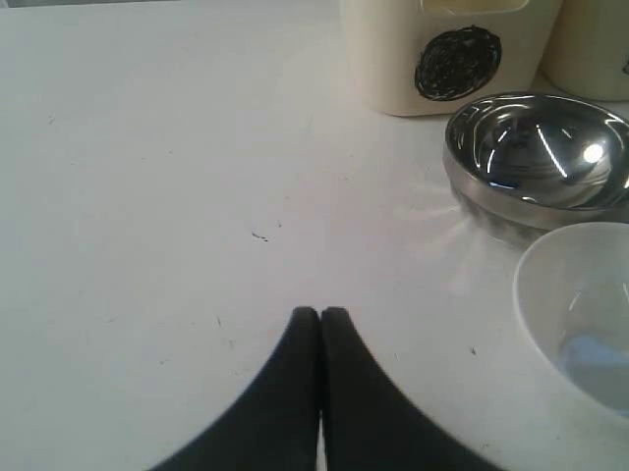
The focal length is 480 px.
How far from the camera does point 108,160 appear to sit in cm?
36.5

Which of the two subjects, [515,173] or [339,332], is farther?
[515,173]

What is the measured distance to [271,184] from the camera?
0.34 metres

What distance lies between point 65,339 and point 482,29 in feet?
1.04

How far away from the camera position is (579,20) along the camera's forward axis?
0.35 meters

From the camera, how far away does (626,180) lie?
28.0cm

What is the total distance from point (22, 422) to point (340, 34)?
1.532ft

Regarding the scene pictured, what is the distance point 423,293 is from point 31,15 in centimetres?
60.6

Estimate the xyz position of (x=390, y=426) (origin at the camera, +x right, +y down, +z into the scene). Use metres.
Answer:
(0.011, 0.030, 0.069)

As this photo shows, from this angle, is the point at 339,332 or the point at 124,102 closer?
the point at 339,332

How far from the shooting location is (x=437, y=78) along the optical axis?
0.36 meters

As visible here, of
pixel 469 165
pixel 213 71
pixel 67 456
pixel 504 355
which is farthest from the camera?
pixel 213 71

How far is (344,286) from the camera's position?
271mm

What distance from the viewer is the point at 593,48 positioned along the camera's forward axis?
1.203 ft

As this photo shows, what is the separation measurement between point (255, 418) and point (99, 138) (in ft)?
1.20

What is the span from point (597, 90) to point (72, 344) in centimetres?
41.4

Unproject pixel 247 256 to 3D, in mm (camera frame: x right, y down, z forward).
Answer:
(-39, 26, 289)

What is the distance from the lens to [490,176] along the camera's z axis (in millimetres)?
305

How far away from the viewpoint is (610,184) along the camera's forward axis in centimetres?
28.5

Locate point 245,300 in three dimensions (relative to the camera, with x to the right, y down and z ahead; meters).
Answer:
(-0.037, 0.047, 0.263)

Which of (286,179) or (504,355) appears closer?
(504,355)

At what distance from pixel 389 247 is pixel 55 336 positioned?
0.613 feet

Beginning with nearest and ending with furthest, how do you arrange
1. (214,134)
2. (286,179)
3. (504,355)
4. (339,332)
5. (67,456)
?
(339,332)
(67,456)
(504,355)
(286,179)
(214,134)
